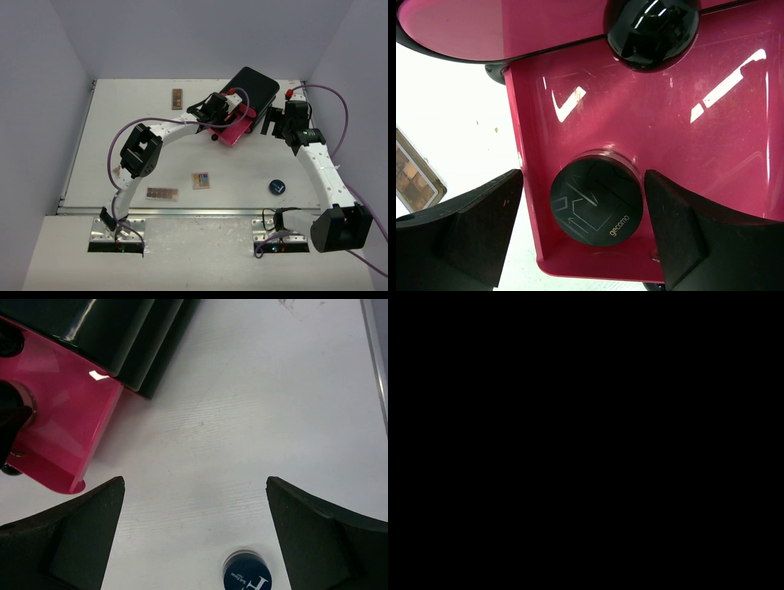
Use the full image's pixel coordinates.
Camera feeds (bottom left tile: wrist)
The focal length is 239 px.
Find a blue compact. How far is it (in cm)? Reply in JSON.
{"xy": [246, 575], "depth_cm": 30.8}
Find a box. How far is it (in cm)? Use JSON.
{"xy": [121, 329], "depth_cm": 17.7}
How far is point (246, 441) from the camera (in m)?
0.334
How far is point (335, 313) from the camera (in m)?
0.328
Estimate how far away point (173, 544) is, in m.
0.339
